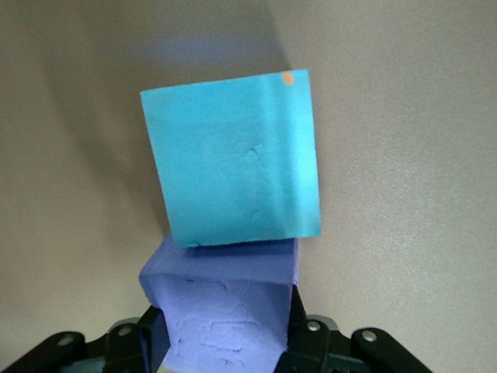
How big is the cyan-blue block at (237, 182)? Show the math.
True size: about 5.9 cm
Edges: (224, 81), (245, 241)
Apparent size = sqrt((245 - 224)^2 + (241 - 81)^2) = 161 px
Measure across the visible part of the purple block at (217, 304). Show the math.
True size: about 5.8 cm
Edges: (151, 303), (289, 307)
Apparent size = sqrt((289 - 151)^2 + (307 - 303)^2) = 138 px
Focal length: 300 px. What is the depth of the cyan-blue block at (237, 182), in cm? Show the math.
Distance = focal length * true size / apparent size = 300 * 5.9 / 161 = 11.0 cm
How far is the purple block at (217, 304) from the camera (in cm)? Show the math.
Distance = focal length * true size / apparent size = 300 * 5.8 / 138 = 12.6 cm
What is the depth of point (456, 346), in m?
0.185
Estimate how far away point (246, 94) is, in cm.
10.2
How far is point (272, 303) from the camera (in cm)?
11.4
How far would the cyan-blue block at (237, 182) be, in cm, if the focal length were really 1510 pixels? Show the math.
Distance = focal length * true size / apparent size = 1510 * 5.9 / 161 = 55.3 cm
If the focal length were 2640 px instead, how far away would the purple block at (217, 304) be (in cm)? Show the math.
Distance = focal length * true size / apparent size = 2640 * 5.8 / 138 = 111.0 cm
